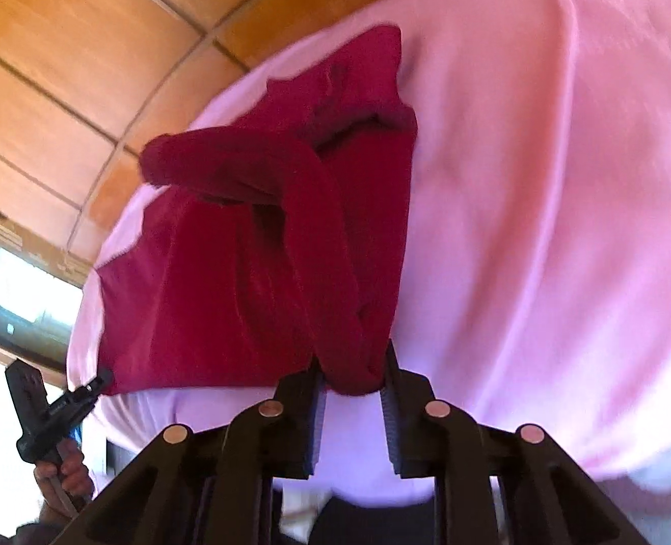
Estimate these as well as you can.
Tell me the distance from the viewpoint to the spot at x=467, y=374. Measure in cm.
Answer:
about 11.7 cm
If I drew a straight line from the spot at x=73, y=352 to the spot at x=263, y=332, how long would it be in cm?
Answer:
about 86.5 cm
Tell me the distance between the spot at x=407, y=20 and the spot at x=567, y=307. Measure in cm.
Answer:
about 35.3 cm
closest to cam between the spot at x=407, y=20 and the spot at x=508, y=472?
Answer:
the spot at x=508, y=472
